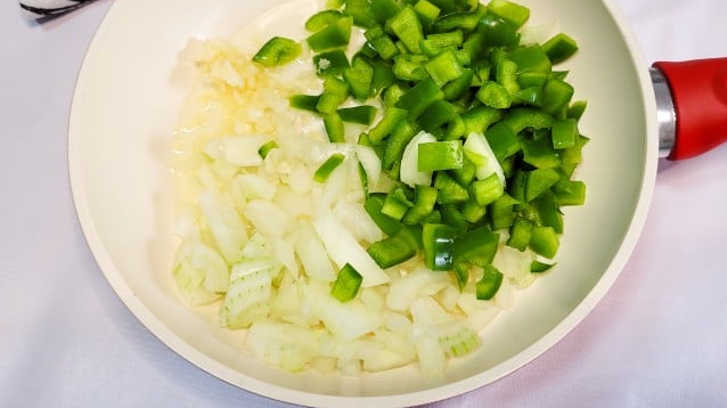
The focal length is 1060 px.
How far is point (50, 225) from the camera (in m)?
0.41
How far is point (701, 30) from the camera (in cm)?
44.5
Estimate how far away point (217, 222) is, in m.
0.38
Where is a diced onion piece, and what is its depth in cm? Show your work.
Pixel: (348, 250)
Edges: (317, 219), (381, 283)
Apparent size = √((381 − 317)² + (283 − 219)²) = 91 px
Physical size ≈ 3.1 cm
Depth = focal length × physical size / apparent size = 1060 × 3.1 / 91 = 36.1 cm
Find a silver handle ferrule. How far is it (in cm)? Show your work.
Pixel: (663, 112)
Edges: (658, 68), (669, 154)
Apparent size = √((669 − 658)² + (154 − 68)²) = 87 px
Physical size ≈ 3.1 cm
Depth = focal length × physical size / apparent size = 1060 × 3.1 / 87 = 37.8 cm
